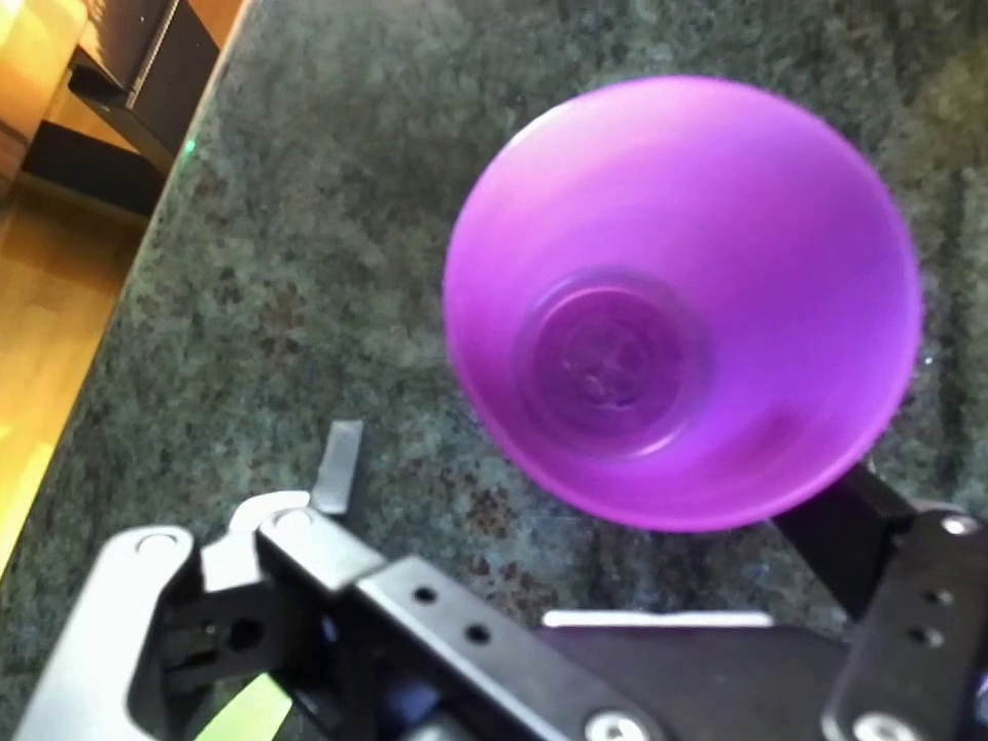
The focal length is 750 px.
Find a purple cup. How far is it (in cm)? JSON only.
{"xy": [769, 341], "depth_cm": 15.9}
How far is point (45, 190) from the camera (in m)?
1.25
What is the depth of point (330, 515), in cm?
12.4
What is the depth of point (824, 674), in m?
0.09
